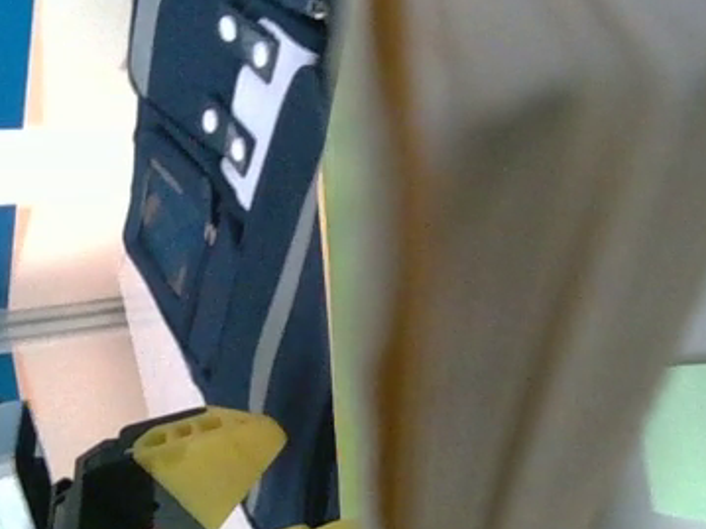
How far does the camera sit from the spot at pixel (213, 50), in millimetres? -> 458 mm
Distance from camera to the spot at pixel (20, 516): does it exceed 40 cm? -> no
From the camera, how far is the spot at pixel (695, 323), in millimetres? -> 246 mm
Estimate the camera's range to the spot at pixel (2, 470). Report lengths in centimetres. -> 24.8 cm
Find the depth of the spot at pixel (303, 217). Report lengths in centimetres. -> 38.1 cm
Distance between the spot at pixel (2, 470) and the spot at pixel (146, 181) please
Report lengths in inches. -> 13.5 in
